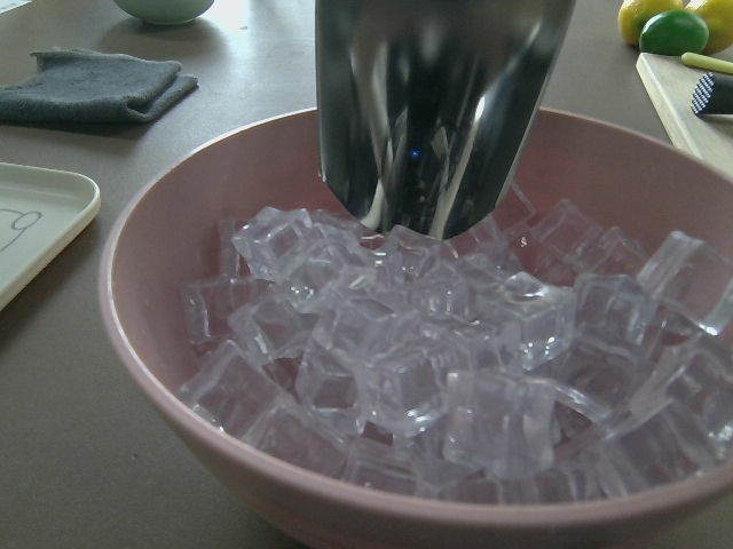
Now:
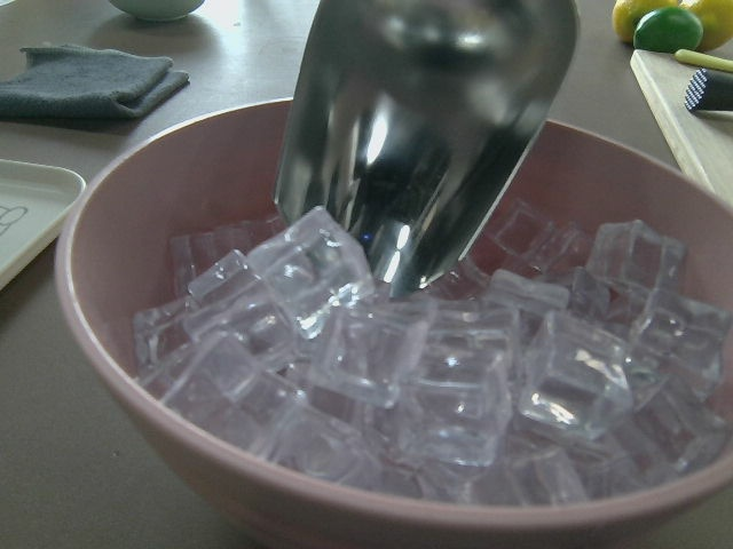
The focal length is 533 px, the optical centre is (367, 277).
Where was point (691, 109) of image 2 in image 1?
[697, 112]
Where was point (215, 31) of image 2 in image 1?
[223, 34]
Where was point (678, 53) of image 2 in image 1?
[684, 56]
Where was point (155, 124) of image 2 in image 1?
[165, 128]
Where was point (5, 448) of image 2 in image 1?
[25, 451]
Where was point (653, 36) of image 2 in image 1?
[659, 38]
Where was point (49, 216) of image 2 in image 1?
[65, 220]
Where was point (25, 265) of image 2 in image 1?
[41, 270]
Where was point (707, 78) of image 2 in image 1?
[714, 82]
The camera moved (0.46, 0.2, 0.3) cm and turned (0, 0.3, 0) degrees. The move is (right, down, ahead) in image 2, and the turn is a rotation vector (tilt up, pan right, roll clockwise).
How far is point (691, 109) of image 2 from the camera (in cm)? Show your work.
Same point in image 1: (697, 112)
Lens distortion: small
Corrected for the turn = (697, 112) rotated by (0, -0.3, 0) degrees = (693, 113)
Shift in y = 113 - 109 = 4 px, too small to triangulate
Depth ≈ 42.9 cm
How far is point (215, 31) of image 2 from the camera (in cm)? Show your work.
Same point in image 1: (223, 34)
Lens distortion: small
Corrected for the turn = (223, 34) rotated by (0, -0.3, 0) degrees = (220, 34)
Shift in x = 220 - 215 = 5 px, too small to triangulate
Depth ≈ 57.6 cm
